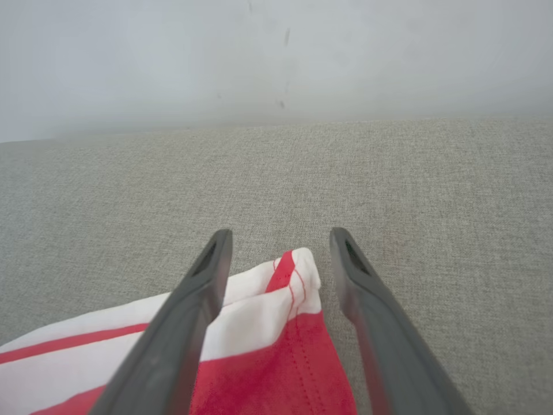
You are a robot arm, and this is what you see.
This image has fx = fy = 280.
[request] Tell me how far into the scene point (x=296, y=173) sits, measured from the camera.
[reply] 19.9 centimeters
[request] Tell me how far into the scene point (x=230, y=140) sits, measured from the camera.
[reply] 24.7 centimeters
[request] Tell me how far into the scene point (x=552, y=319) sits, measured from the camera.
[reply] 10.6 centimeters
